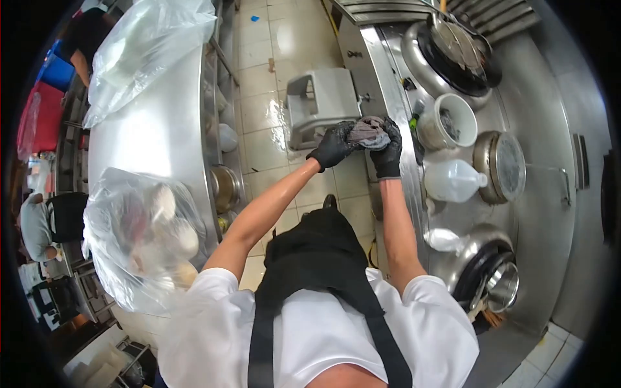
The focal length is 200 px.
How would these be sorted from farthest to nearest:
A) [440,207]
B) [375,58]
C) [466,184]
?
[440,207] → [375,58] → [466,184]

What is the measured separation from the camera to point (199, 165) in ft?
1.735

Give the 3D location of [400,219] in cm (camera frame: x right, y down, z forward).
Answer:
(20.8, 4.8, 44.7)

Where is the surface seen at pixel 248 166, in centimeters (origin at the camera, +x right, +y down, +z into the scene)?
(-49.7, -25.4, 141.8)

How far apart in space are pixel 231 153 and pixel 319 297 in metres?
1.138

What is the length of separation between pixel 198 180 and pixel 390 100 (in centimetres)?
71.7

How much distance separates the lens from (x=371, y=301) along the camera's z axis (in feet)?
0.897

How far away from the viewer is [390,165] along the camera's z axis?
468mm

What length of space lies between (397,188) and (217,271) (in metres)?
0.426

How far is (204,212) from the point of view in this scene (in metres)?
0.540

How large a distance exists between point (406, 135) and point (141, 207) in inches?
33.65

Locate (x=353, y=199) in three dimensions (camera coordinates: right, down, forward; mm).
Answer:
(279, -1, 1414)

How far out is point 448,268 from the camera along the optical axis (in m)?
0.738

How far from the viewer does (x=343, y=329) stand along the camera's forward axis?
0.652 feet

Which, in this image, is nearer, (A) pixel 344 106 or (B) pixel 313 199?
(A) pixel 344 106

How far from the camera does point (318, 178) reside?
139.9 cm

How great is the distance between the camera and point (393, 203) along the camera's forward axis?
0.460 meters

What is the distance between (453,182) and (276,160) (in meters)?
1.322

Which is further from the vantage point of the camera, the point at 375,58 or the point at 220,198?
the point at 220,198

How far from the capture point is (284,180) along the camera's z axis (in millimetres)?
400

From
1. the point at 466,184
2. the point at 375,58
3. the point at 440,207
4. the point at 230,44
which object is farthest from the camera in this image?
the point at 230,44

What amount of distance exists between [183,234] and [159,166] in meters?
0.301

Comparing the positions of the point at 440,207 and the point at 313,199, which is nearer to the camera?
the point at 440,207
